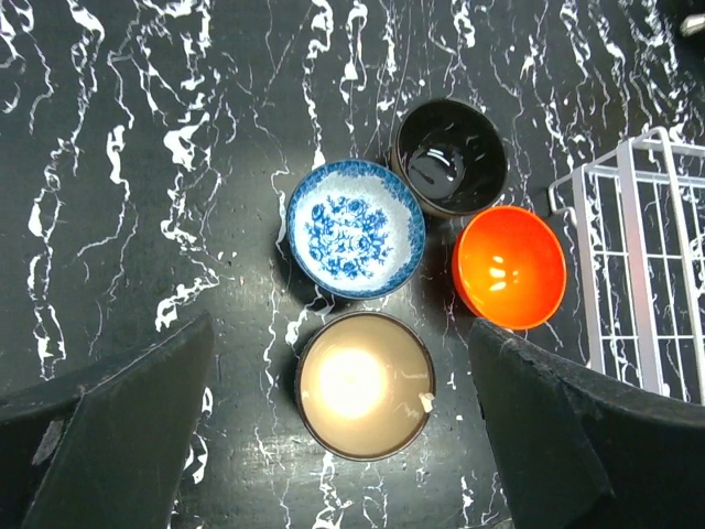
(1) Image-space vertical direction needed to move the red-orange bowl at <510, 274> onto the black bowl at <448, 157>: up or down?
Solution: Up.
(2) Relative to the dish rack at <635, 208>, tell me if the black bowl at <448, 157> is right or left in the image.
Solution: Left.
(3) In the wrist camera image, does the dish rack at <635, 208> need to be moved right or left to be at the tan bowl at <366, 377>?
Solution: Left.
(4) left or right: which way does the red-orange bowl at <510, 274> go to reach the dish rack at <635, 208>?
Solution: Right.
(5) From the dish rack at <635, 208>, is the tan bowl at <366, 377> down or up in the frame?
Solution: Down.
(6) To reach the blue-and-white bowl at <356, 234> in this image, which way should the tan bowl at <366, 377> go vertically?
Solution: Up.
